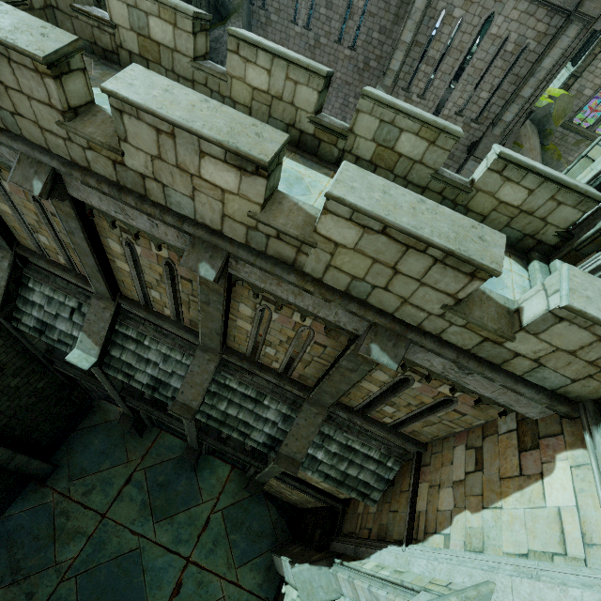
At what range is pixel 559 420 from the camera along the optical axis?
16.4ft

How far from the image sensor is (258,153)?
3.55 metres

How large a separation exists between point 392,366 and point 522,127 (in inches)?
1122

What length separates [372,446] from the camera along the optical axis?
8.55 meters

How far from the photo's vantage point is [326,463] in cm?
884

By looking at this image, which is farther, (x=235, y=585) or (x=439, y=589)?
(x=235, y=585)

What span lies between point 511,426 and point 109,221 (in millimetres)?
8812

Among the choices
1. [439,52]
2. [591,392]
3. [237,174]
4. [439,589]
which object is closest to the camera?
[237,174]

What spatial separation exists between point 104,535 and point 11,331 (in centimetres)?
986

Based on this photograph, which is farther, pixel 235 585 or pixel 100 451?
pixel 100 451

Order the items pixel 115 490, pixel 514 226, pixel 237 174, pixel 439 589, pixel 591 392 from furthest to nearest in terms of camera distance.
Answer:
pixel 115 490, pixel 514 226, pixel 439 589, pixel 591 392, pixel 237 174

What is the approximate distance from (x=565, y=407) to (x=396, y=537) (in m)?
5.68

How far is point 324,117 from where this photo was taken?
252 inches

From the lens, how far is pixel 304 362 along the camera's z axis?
23.4 ft

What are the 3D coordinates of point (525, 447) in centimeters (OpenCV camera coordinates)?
(400, 262, 535)

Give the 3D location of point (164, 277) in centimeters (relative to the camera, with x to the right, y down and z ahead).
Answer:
(-304, -51, 672)

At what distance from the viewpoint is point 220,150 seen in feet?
12.0

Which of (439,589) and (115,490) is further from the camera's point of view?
(115,490)

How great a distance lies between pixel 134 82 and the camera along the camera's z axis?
371 cm

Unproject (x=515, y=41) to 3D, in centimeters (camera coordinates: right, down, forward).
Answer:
(1026, -1237, 1437)

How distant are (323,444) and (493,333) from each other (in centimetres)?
630

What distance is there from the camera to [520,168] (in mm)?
5551

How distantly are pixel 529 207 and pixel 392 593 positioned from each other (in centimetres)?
811
